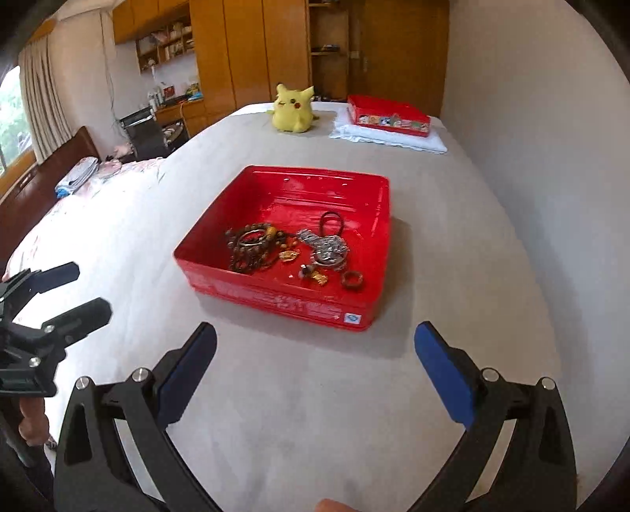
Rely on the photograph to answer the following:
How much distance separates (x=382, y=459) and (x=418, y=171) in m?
0.56

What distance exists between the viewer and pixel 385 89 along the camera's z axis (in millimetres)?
2053

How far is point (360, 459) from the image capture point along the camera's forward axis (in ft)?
0.55

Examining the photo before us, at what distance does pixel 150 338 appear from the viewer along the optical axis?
0.25 m

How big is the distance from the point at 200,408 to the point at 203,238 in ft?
0.74

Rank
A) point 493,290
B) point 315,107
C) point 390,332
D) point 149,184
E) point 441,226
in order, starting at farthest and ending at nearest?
1. point 315,107
2. point 149,184
3. point 441,226
4. point 493,290
5. point 390,332

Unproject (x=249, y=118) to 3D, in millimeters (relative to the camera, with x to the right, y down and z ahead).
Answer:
(-274, -568, 842)

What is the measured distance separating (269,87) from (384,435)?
7.774 ft

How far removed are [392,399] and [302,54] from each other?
2.25 metres

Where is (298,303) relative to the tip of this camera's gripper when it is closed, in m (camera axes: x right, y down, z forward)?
(-0.019, 0.010, 0.116)

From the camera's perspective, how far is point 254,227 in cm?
37.5

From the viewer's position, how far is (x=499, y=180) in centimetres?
109.9

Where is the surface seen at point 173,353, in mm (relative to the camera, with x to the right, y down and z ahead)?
(-57, 38, 78)

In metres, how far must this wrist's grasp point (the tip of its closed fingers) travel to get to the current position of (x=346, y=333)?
0.14

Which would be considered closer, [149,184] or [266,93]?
[149,184]

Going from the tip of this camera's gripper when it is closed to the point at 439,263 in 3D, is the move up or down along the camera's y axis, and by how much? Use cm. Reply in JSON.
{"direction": "up", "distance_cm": 2.9}

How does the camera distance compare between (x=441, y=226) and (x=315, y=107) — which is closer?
(x=441, y=226)

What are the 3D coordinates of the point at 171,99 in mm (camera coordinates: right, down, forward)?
(-1898, -2080, 2230)

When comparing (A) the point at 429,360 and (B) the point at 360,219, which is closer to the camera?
(A) the point at 429,360

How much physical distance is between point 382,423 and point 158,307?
318 millimetres

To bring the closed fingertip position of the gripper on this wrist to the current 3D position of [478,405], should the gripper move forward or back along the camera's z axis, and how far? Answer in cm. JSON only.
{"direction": "back", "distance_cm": 7.5}

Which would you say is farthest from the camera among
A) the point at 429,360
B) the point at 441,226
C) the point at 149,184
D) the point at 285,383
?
the point at 149,184

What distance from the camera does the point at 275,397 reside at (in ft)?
0.70

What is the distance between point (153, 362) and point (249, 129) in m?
0.77

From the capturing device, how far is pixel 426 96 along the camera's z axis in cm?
200.3

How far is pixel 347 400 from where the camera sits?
0.21 meters

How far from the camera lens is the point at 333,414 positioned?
0.20 m
